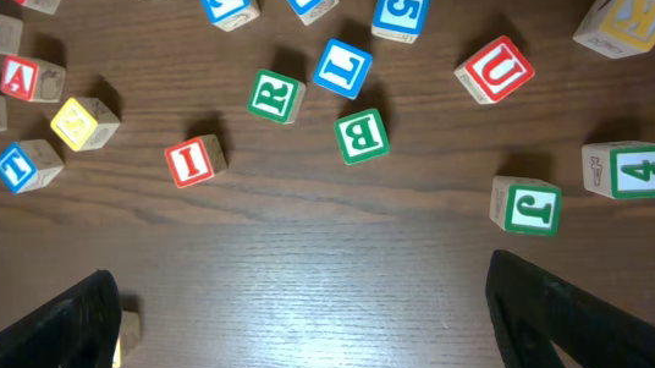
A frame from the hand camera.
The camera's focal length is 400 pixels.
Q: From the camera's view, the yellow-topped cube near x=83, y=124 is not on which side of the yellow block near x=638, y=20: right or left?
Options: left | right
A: right
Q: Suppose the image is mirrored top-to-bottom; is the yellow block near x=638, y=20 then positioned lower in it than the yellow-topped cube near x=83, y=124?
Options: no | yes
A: yes
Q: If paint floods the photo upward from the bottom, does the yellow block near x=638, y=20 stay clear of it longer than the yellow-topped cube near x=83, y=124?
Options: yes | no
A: yes
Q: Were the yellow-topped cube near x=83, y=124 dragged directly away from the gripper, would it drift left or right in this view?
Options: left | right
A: left
